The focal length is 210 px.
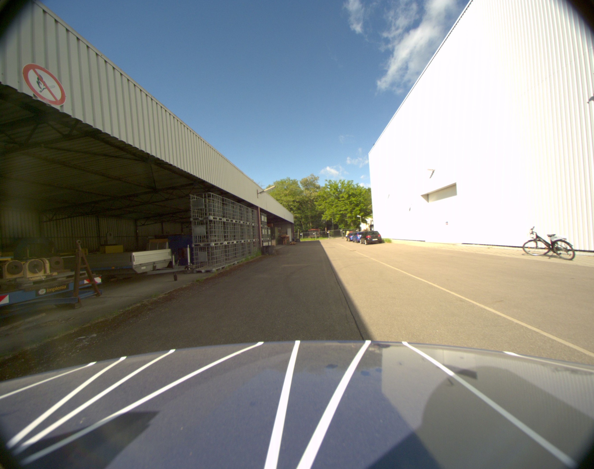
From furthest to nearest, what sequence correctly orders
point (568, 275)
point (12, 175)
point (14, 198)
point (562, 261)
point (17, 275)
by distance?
point (14, 198) > point (12, 175) > point (562, 261) > point (568, 275) > point (17, 275)

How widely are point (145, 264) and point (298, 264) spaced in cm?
676

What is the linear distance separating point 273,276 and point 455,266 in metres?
7.34

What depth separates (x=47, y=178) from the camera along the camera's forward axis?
9.59 m

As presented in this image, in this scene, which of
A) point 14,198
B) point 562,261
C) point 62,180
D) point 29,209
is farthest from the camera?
point 29,209

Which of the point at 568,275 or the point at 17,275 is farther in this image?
the point at 568,275

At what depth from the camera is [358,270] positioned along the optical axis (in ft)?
30.4

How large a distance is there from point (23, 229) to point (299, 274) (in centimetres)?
1853

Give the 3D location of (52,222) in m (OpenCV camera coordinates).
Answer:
(-16.80, -0.96, 14.27)

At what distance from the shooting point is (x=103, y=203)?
13.8 meters

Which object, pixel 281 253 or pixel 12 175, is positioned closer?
pixel 12 175

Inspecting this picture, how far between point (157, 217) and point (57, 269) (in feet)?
62.3

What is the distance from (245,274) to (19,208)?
1594 centimetres

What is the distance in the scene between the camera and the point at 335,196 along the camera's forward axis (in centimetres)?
5374

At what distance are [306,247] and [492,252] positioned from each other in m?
17.1

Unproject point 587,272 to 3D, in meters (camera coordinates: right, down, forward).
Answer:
(8.25, 1.02, 5.94)

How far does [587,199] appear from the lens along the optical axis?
7.60 metres

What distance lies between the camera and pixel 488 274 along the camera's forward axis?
22.5 ft

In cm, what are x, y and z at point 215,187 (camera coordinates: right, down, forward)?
(-375, -223, 947)

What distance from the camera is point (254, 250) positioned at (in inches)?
646

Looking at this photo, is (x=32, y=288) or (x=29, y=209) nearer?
(x=32, y=288)

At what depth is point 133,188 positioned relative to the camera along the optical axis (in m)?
12.6

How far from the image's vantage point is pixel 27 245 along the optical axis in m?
13.1
